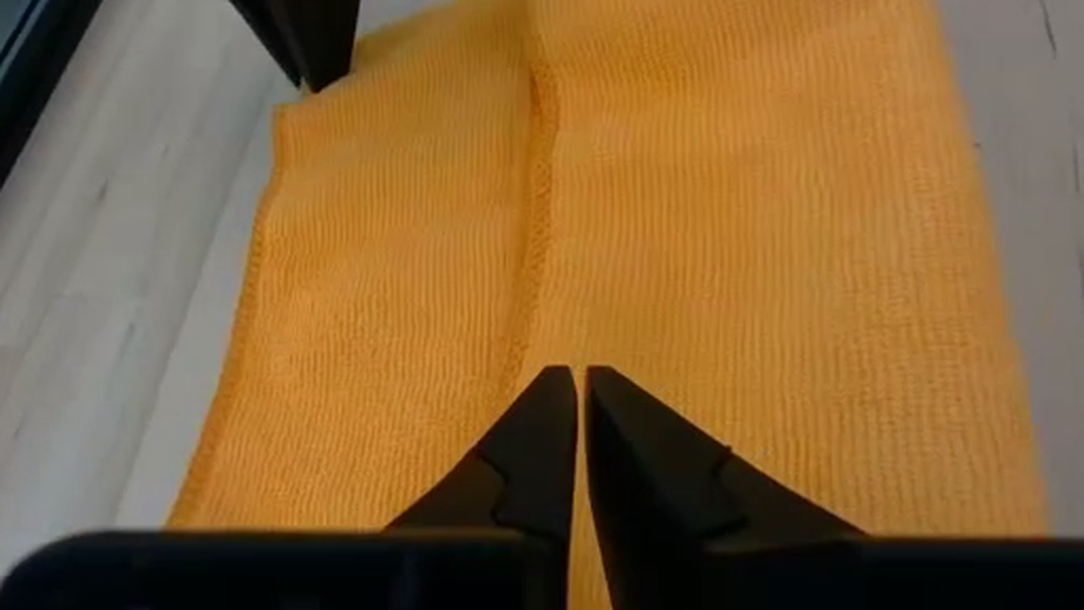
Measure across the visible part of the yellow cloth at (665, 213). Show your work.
Physical span ≈ 19.2 cm
Edge pixels: (262, 210), (986, 216)
Span in the image = sqrt((986 - 262)^2 + (216 - 210)^2) = 724 px
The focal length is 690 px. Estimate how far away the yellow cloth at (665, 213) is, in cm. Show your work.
Depth = focal length * physical span / span in the image = 690 * 19.2 / 724 = 18.3 cm
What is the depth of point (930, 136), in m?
0.148
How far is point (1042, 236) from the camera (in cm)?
14.5
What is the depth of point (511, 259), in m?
0.177
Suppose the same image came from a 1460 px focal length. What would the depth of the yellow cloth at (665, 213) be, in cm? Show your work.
Depth = focal length * physical span / span in the image = 1460 * 19.2 / 724 = 38.7 cm
